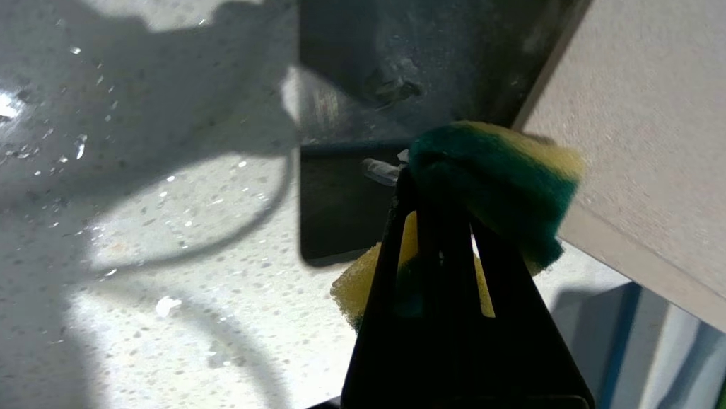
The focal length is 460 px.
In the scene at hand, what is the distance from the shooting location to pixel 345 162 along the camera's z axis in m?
0.29

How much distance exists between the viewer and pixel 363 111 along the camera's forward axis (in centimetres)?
28.2

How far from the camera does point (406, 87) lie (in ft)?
0.96

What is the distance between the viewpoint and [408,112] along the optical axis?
0.972ft

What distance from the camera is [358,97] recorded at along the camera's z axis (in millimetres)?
277

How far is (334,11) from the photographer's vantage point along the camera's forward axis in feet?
0.83

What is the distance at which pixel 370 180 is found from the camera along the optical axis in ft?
0.98
